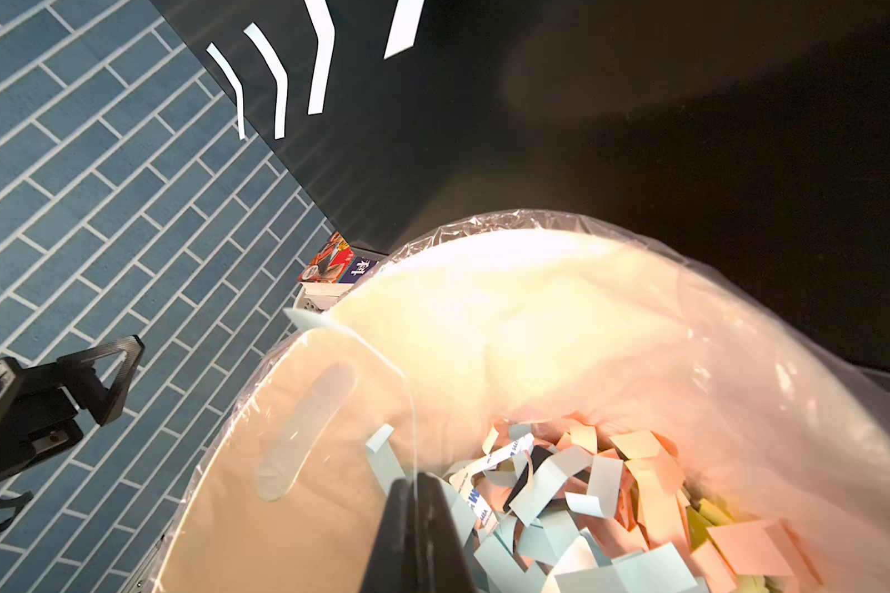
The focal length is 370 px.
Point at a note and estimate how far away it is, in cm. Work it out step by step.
Position in the image: (573, 460)
Endpoints: (515, 513), (582, 448)
Size in pixels = sqrt((582 - 515)^2 + (513 - 448)^2) = 93 px
Physical size: about 6.6 cm
Depth = focal length * physical size / size in pixels = 370 * 6.6 / 93 = 26.3 cm
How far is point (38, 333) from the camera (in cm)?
55.8
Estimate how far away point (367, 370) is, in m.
0.257
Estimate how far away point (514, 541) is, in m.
0.259
